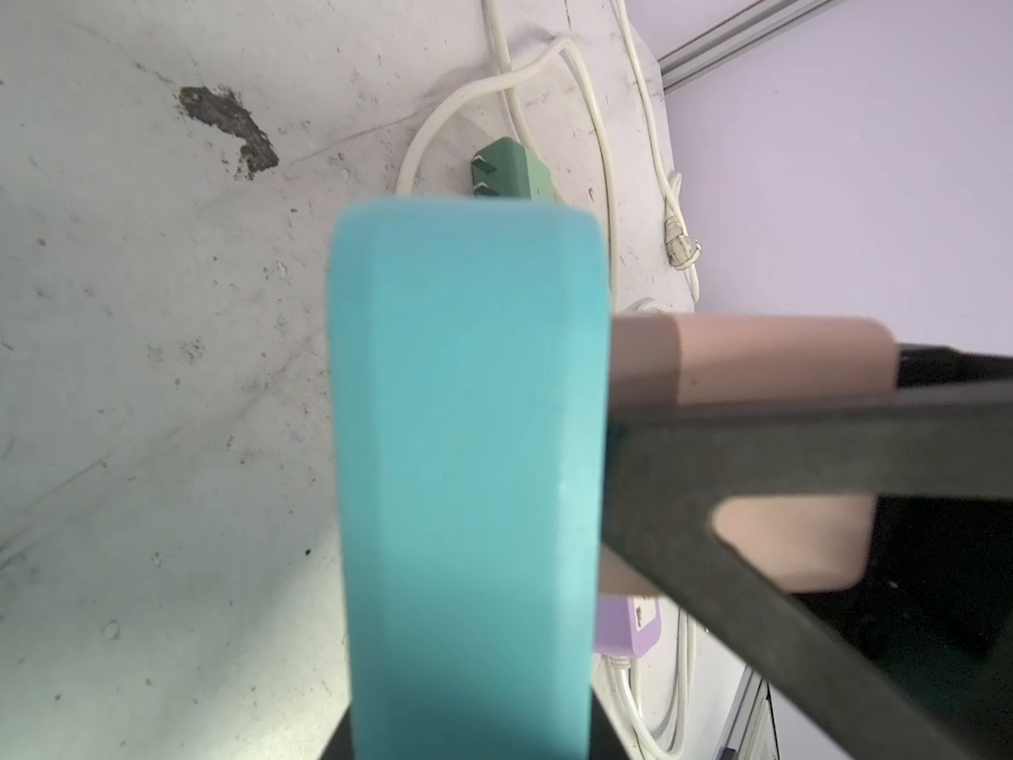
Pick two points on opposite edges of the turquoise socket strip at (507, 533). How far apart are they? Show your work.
True span ≈ 3.0 cm
Opposite edges: (341, 533), (599, 533)
Span in the image = 599 - 341 = 258 px
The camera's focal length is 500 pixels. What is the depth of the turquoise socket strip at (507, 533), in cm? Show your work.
Depth = focal length · true span / span in the image = 500 · 3.0 / 258 = 5.8 cm
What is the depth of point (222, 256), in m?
0.158
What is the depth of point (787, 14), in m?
0.587
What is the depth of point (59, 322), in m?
0.124
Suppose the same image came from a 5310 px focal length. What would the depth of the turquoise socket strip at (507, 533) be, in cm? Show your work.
Depth = focal length · true span / span in the image = 5310 · 3.0 / 258 = 61.7 cm
